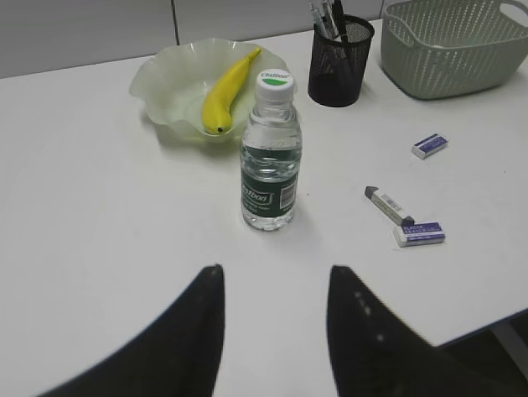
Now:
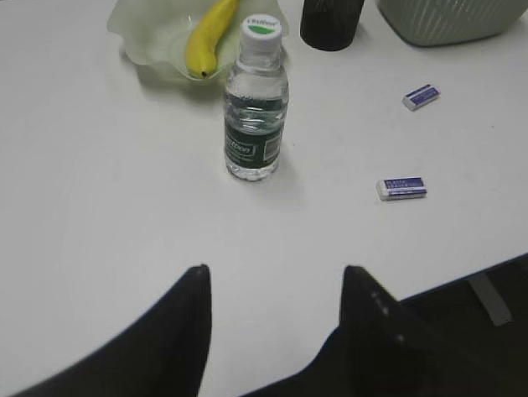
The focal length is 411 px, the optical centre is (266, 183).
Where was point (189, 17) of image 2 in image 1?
[205, 82]
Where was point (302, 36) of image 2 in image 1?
[310, 95]
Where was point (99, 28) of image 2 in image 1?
[120, 95]
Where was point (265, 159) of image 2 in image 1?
[281, 207]
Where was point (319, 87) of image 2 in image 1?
[329, 140]
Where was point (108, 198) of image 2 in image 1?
[128, 252]
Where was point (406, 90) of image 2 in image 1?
[414, 139]
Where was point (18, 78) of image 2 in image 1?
[44, 142]
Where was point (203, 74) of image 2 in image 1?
[219, 130]
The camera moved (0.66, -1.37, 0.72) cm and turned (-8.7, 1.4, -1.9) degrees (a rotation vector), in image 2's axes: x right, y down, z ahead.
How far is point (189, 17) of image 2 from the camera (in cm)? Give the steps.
In image 1: (205, 82)
Lens distortion: small
Corrected for the turn = (205, 82) rotated by (8.7, -1.4, 1.9) degrees = (196, 10)
Disparity in x = 196 - 189 = 7 px, too small to triangulate
Depth by eye ≈ 57.1 cm
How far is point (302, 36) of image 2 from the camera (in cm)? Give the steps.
In image 1: (310, 95)
Lens distortion: small
Corrected for the turn = (310, 95) rotated by (8.7, -1.4, 1.9) degrees = (306, 29)
Disparity in y = 29 - 36 = -7 px, too small to triangulate
Depth by eye ≈ 57.5 cm
